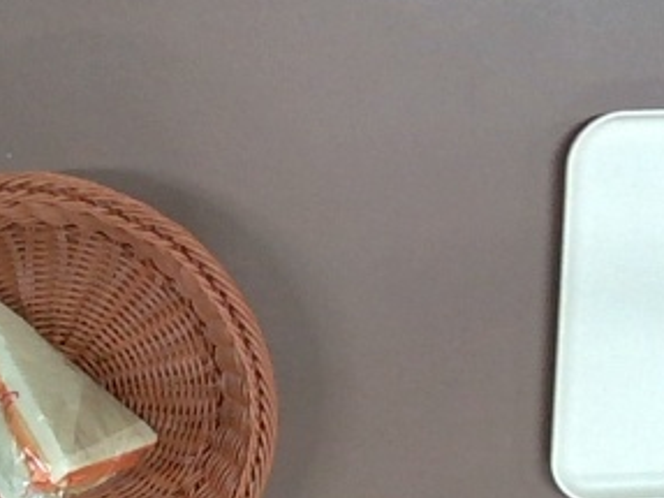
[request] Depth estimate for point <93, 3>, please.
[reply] Somewhere near 53.1 centimeters.
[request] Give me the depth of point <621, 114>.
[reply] Point <621, 114> sits about 56.7 centimeters away.
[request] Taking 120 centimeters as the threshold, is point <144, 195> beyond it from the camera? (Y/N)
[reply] N
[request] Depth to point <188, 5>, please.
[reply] 53.6 centimeters from the camera.
